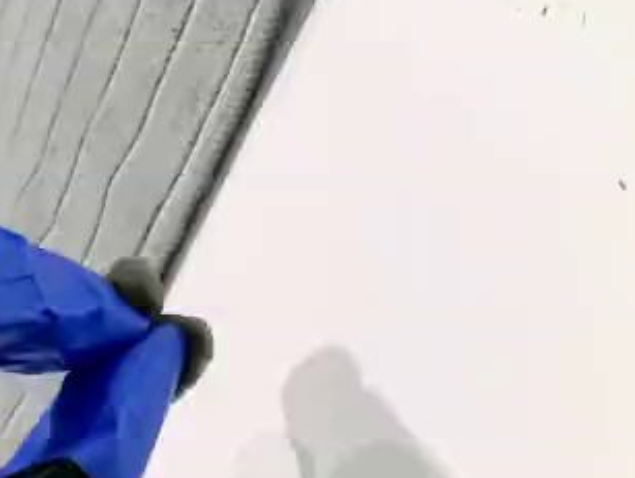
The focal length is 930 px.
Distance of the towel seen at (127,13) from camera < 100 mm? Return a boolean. False
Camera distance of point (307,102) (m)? 0.166 m.
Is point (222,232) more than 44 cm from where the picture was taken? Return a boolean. False
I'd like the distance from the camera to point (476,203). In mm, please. 132 mm.
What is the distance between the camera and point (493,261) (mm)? 128 mm.
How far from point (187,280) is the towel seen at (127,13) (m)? 0.074 m.
